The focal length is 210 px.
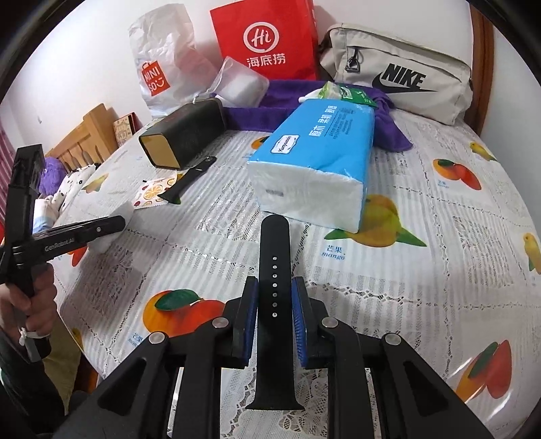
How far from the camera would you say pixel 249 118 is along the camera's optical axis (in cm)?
28.6

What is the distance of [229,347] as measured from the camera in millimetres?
65

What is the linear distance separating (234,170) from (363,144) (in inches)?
6.00

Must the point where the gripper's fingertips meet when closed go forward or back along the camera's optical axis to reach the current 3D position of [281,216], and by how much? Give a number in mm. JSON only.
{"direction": "forward", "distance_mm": 29}

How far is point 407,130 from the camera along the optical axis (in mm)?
263

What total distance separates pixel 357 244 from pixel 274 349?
0.331 ft

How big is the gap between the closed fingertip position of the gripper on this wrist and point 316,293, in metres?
0.028

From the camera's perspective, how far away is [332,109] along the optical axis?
0.184m

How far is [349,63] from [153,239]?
47.1cm

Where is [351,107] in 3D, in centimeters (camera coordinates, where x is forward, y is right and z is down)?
(18.5, 8.2, -13.1)

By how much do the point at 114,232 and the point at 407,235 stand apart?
297 mm

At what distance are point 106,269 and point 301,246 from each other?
0.682 ft

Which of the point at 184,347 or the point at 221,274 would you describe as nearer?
the point at 184,347

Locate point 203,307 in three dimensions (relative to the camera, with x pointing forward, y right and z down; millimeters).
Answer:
(138, -52, 56)

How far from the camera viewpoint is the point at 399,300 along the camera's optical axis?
12.0 cm

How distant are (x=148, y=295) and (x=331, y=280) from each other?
0.149m

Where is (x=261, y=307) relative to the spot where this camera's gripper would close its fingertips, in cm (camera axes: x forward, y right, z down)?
(-1.8, -0.9, 0.7)

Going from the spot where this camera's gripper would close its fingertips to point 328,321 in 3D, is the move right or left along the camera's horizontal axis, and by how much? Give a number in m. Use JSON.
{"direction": "right", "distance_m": 0.020}

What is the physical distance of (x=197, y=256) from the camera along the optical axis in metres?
0.166

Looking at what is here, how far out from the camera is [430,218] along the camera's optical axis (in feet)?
0.515

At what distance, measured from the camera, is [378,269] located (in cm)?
13.7

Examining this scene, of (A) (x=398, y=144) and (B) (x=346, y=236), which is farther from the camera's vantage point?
(A) (x=398, y=144)

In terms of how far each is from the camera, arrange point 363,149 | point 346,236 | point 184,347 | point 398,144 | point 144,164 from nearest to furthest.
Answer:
1. point 184,347
2. point 363,149
3. point 346,236
4. point 398,144
5. point 144,164

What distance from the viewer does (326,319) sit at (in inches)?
2.97

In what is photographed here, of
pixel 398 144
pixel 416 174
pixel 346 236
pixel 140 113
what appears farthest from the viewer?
pixel 140 113

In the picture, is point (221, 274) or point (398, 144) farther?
point (398, 144)

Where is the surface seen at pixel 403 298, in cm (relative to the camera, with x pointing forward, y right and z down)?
(12.0, 8.9, 4.8)
